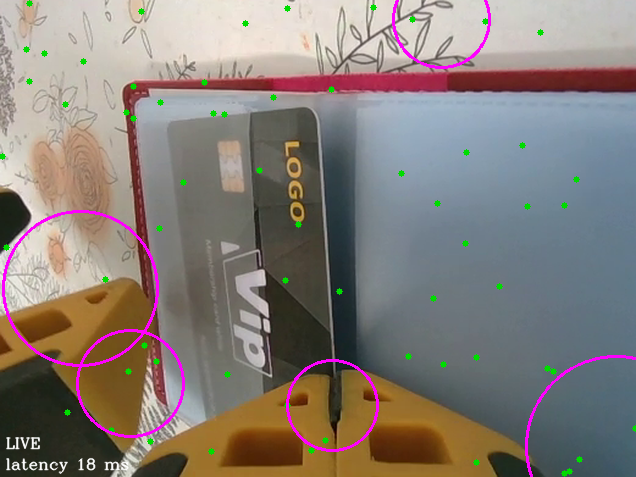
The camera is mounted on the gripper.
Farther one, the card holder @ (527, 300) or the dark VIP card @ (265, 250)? the dark VIP card
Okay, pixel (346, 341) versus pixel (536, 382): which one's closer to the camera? pixel (536, 382)
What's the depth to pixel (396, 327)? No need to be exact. around 9 centimetres
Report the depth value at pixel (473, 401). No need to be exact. around 8 centimetres
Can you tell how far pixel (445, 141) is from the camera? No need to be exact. around 8 centimetres
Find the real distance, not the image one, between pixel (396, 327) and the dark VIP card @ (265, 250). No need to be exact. around 3 centimetres
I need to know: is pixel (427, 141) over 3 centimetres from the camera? yes
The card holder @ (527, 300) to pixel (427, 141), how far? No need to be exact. around 3 centimetres
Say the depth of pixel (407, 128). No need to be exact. around 8 centimetres
